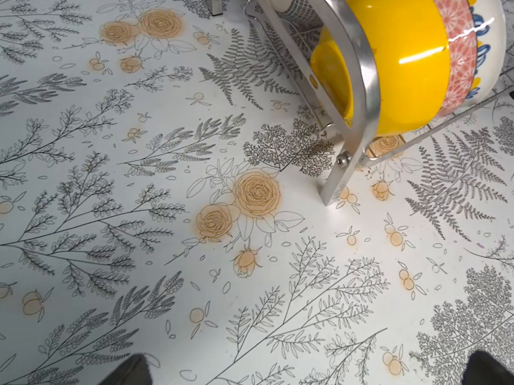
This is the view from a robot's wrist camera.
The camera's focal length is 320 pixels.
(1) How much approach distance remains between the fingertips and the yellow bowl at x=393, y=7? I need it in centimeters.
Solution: around 16.6 centimeters
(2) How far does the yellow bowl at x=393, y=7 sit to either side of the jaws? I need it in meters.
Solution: right by 0.056 meters
